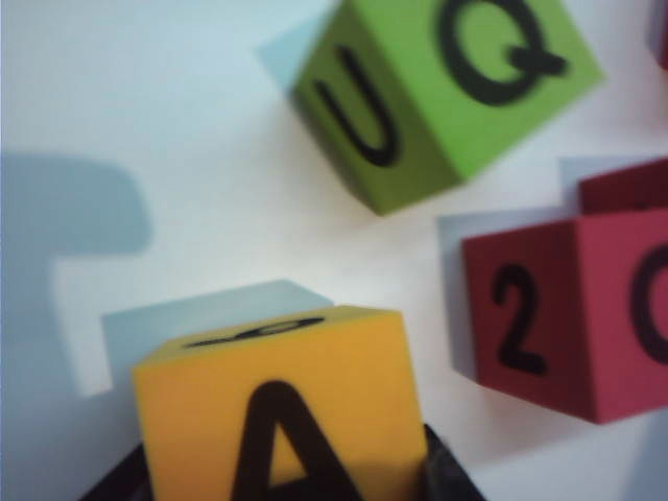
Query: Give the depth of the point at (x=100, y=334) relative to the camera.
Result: Estimated at 12.6 cm.
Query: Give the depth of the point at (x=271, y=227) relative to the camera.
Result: Estimated at 14.1 cm.
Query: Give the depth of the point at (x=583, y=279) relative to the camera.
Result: Estimated at 11.4 cm.
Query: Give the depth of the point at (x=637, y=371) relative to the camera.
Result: Estimated at 11.6 cm.
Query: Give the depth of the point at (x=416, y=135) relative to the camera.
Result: Estimated at 10.8 cm.
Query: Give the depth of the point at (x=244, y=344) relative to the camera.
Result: Estimated at 8.8 cm.
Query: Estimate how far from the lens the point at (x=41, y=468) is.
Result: Close to 12.0 cm.
